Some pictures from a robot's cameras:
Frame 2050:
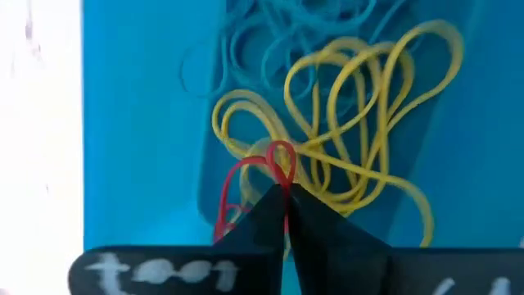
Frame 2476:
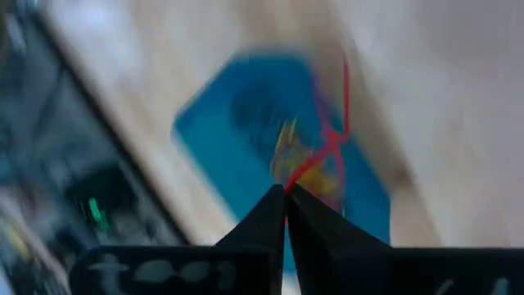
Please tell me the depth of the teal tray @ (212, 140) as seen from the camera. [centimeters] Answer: ~27.0 centimetres
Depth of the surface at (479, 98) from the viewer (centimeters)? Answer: ~16.4 centimetres
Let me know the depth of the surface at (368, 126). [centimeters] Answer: ~21.1 centimetres
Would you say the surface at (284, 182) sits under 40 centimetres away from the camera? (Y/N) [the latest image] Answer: Y
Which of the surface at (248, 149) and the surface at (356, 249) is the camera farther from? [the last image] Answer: the surface at (248, 149)
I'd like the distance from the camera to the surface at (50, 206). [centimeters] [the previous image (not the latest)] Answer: ~22.9 centimetres
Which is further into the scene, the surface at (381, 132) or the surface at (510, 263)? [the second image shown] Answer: the surface at (381, 132)
